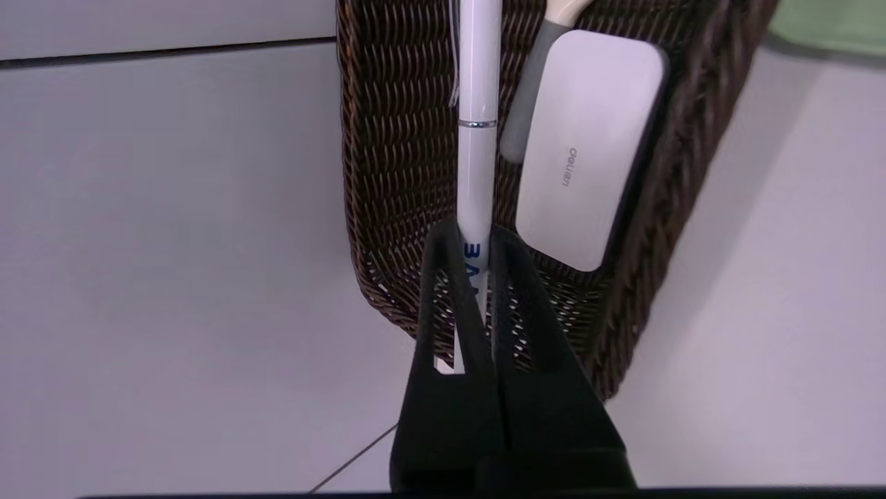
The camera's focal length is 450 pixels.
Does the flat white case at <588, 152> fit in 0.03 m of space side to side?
no

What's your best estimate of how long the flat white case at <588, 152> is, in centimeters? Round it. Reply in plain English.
Measured along its longest side, the flat white case at <588, 152> is about 12 cm.

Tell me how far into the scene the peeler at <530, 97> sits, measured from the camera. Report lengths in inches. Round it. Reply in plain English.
Relative to the camera, the peeler at <530, 97> sits at a depth of 10 in.

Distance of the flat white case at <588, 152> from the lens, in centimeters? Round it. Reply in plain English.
The distance between the lens and the flat white case at <588, 152> is 23 cm.

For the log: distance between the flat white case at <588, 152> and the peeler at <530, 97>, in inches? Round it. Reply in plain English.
The vector from the flat white case at <588, 152> to the peeler at <530, 97> has a length of 2 in.

